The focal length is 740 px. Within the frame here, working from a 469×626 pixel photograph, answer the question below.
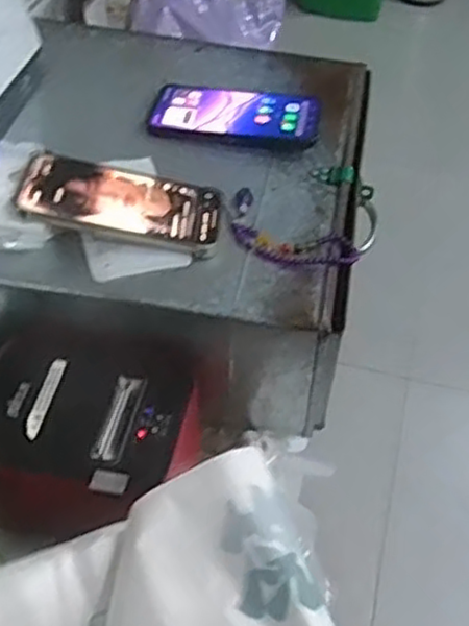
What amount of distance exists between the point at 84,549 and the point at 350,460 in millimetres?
1219

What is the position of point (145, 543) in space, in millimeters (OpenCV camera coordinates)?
(-44, 115, 375)

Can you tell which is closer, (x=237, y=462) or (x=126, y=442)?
(x=237, y=462)

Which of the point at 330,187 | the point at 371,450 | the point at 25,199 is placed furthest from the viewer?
the point at 371,450

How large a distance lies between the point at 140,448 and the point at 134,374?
6.6 cm

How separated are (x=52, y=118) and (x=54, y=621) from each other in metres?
0.551

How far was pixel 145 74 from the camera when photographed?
2.550 feet

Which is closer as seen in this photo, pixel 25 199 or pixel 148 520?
pixel 148 520

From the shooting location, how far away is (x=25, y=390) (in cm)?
57.5

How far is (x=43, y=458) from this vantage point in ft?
1.744

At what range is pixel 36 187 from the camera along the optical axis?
0.598m

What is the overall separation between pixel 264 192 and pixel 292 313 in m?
0.140

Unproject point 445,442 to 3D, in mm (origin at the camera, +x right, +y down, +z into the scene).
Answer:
(453, 279, 1560)

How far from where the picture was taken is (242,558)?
0.364 meters

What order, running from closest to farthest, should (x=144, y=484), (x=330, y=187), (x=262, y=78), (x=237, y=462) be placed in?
1. (x=237, y=462)
2. (x=144, y=484)
3. (x=330, y=187)
4. (x=262, y=78)

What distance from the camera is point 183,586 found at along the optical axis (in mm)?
363

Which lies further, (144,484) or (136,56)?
(136,56)

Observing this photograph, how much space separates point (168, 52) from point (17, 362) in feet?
1.246

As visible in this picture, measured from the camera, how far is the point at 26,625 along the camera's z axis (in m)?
0.373

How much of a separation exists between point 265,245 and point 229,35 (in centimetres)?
100.8

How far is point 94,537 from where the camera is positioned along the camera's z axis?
400 millimetres

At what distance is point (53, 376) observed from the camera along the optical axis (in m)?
0.584

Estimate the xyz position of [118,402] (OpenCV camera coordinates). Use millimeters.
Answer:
(-87, 68, 574)
